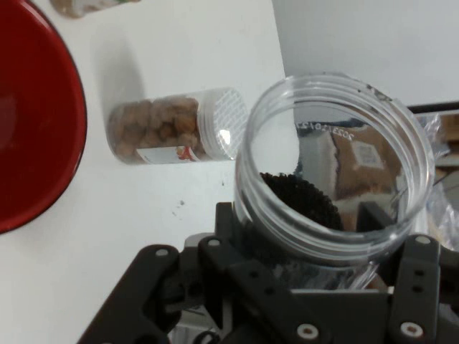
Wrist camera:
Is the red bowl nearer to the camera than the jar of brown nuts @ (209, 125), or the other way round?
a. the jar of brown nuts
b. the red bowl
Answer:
b. the red bowl
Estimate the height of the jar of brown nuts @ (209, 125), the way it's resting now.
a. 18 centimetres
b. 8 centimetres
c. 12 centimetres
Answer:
c. 12 centimetres
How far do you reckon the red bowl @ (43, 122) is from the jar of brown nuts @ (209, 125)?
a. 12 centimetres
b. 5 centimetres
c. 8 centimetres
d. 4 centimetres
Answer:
a. 12 centimetres
